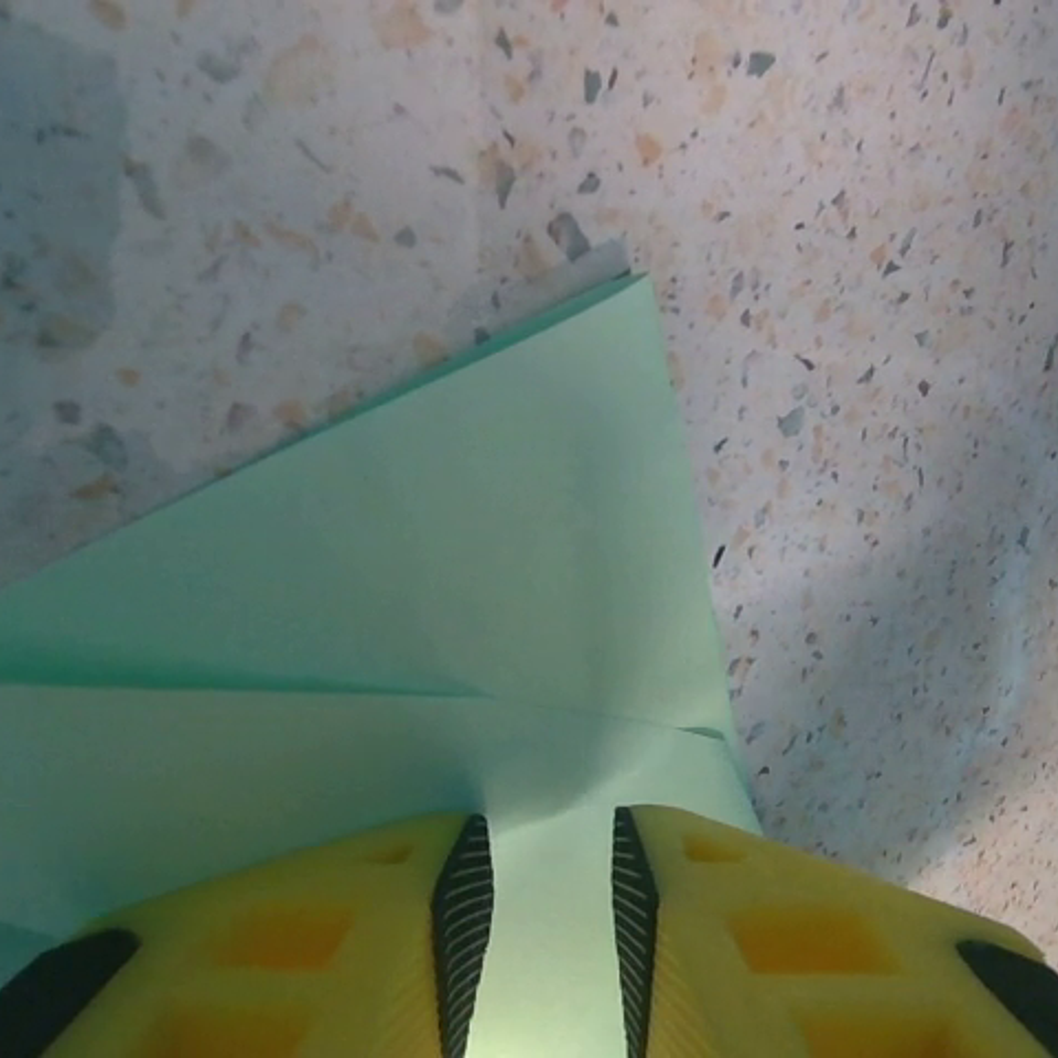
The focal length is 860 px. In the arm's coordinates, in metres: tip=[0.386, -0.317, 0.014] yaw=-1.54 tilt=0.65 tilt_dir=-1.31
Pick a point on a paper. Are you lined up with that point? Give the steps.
Paper: pixel (483, 534)
Spot straight below the gripper: (524, 826)
Error right in the picture: about -0.004 m
Error up in the picture: about 0.035 m
Picture right, in the arm's axes = (cos(yaw), sin(yaw)) = (cos(-1.54), sin(-1.54)) = (0.031, -1.000)
Picture up, in the arm's axes = (-sin(yaw), cos(yaw)) = (1.000, 0.031)
Move = error right * picture right + error up * picture up = -0.004 * (0.031, -1.000) + 0.035 * (1.000, 0.031) = (0.035, 0.005) m
Target = tip + move = (0.386, -0.317) + (0.035, 0.005) = (0.421, -0.312) m
Distance to move = sqrt(0.035^2 + 0.005^2) = 0.035 m
Lined up (within 0.02 m)? 0.035 >= 0.02, so no
